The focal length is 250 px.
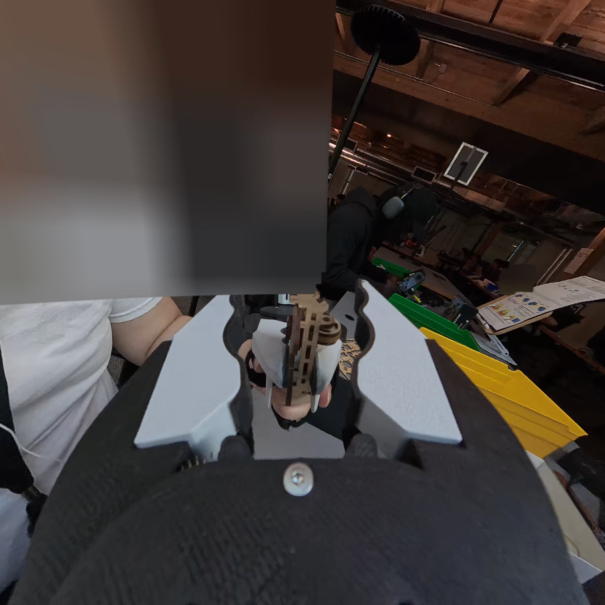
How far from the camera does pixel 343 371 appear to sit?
540mm

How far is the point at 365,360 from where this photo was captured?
82 mm

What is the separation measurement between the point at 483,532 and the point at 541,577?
0.01 meters

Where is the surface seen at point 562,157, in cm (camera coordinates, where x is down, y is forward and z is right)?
(-217.2, 379.9, 389.3)

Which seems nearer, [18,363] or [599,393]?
[18,363]

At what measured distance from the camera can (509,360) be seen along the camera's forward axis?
3.711ft

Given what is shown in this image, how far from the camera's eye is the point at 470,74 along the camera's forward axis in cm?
387.1

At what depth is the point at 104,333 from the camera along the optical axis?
1.018ft

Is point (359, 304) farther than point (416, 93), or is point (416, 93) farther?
point (416, 93)

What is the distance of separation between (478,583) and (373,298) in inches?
3.45

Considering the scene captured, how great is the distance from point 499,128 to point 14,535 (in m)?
5.80

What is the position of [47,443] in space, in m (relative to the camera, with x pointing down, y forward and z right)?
(0.137, 0.245, -0.247)

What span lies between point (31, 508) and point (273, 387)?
0.23m

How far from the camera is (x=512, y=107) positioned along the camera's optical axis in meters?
3.81

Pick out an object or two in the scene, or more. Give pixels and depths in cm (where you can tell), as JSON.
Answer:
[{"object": "yellow bin", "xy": [491, 386]}, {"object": "green bin", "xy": [425, 314], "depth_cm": 92.9}]

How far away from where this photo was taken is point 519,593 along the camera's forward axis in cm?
3.8

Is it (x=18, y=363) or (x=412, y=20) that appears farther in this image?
(x=412, y=20)

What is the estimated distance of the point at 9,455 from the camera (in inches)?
7.88
